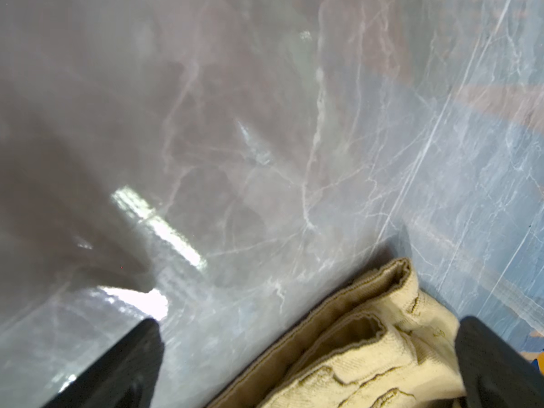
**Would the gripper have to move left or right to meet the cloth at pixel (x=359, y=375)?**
The answer is right.

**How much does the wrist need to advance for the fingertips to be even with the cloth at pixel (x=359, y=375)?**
About 1.4 in, forward only.

